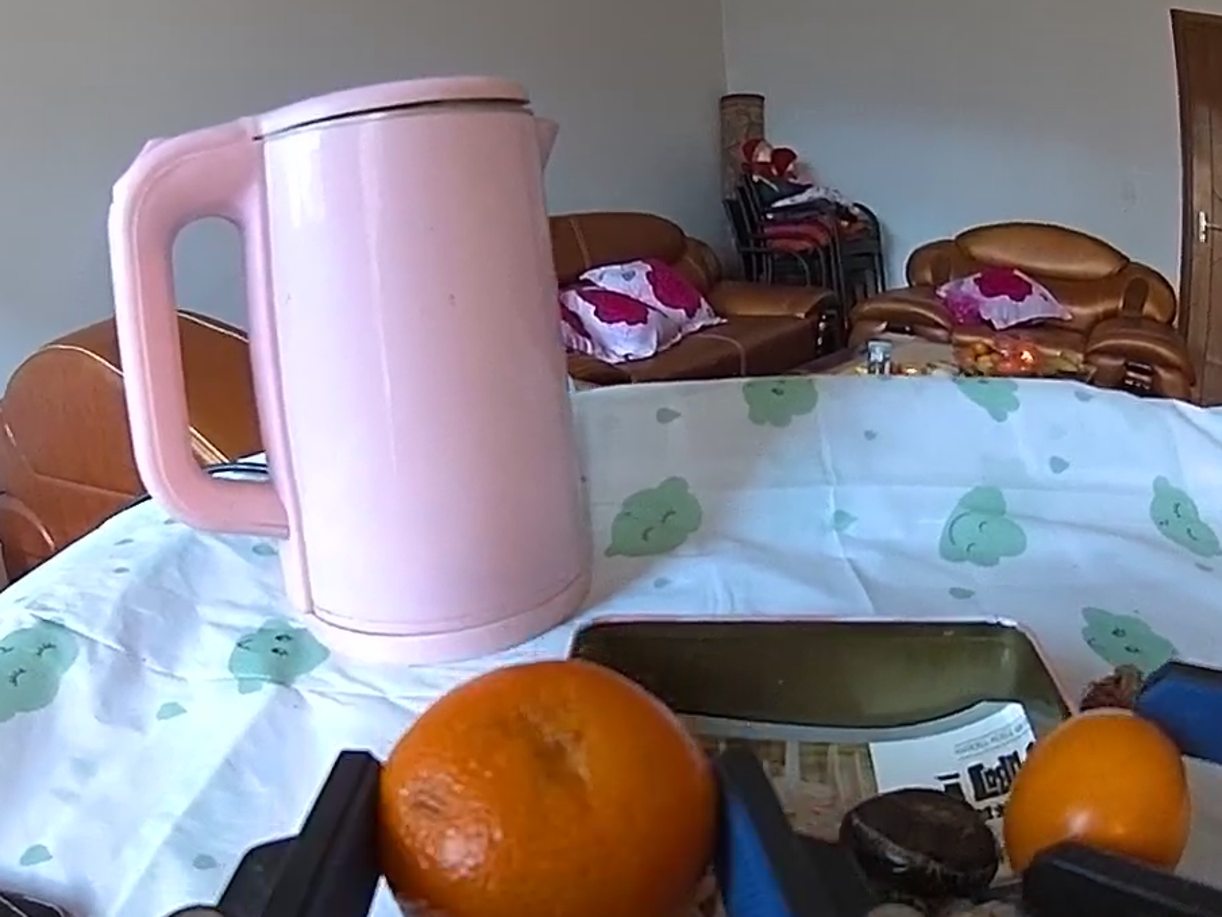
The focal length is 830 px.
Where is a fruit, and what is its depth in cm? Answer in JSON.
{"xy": [550, 809], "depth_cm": 9.6}
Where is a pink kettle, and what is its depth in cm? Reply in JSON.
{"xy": [421, 486], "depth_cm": 31.7}
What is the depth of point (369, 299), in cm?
28.9
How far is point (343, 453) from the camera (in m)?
0.31
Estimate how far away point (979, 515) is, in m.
0.40
